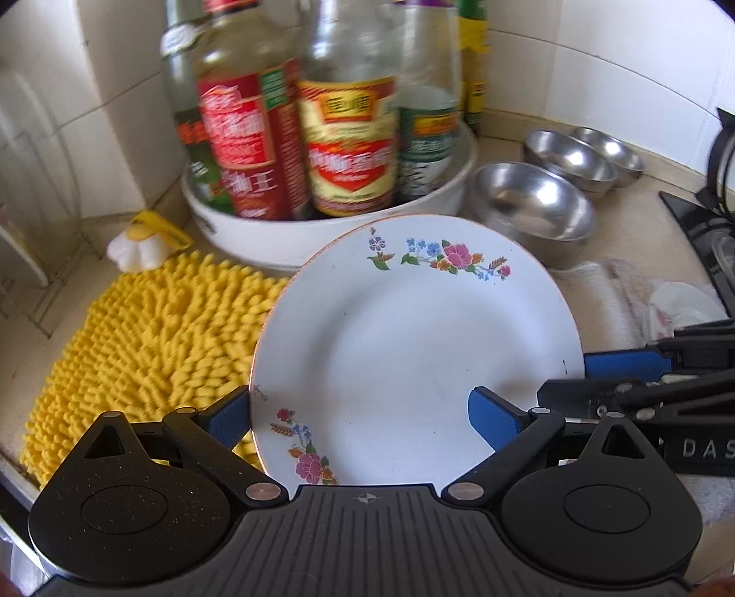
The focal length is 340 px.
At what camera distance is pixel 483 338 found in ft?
0.53

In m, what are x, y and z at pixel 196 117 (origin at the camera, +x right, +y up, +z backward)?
(-0.128, 0.145, -0.204)

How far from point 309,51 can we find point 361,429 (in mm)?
200

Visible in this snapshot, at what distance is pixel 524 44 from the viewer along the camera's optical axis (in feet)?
1.04

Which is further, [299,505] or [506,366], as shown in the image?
[506,366]

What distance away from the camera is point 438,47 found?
17.9cm

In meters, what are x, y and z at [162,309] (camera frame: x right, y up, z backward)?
(-0.167, 0.000, -0.243)

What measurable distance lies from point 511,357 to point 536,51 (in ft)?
1.43

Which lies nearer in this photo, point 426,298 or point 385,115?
point 426,298

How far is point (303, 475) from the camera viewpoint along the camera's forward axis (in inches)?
5.14

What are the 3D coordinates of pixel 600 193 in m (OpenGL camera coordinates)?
(0.246, 0.123, -0.285)

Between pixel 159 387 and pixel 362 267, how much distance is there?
174mm

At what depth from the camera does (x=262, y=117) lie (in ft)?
0.57

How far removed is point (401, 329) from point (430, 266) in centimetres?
3.2

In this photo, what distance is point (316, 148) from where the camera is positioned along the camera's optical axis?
8.01 inches

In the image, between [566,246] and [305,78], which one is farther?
[566,246]

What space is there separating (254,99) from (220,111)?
2.3 centimetres

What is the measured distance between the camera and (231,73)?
0.474 ft

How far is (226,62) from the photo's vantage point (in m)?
0.14

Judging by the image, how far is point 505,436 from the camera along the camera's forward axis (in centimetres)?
10.9

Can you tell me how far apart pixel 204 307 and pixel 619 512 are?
0.27 m

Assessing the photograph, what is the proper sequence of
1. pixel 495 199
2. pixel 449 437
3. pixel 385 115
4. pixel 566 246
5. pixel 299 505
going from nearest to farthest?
pixel 299 505
pixel 449 437
pixel 385 115
pixel 566 246
pixel 495 199

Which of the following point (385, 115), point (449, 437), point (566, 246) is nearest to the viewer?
point (449, 437)
